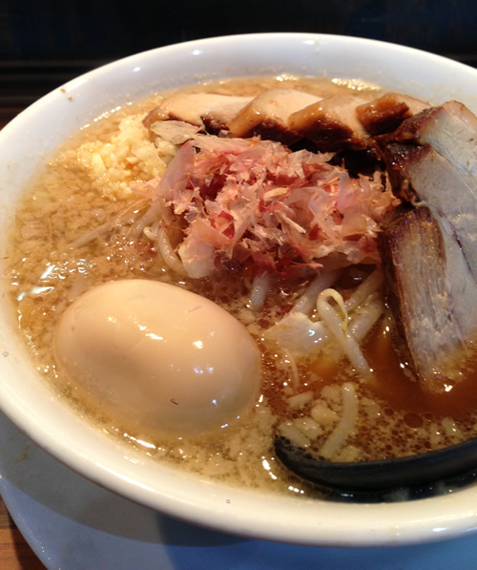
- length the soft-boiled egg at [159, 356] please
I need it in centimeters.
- 5.6 centimeters
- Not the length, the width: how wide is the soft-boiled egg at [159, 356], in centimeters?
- 3.8 centimeters
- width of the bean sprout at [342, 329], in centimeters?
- 0.4 centimeters
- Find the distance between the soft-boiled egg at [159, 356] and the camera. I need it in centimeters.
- 19.0 centimeters
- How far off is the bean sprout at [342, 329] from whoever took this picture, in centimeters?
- 21.0 centimeters
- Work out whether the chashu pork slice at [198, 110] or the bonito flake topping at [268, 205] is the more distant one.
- the chashu pork slice
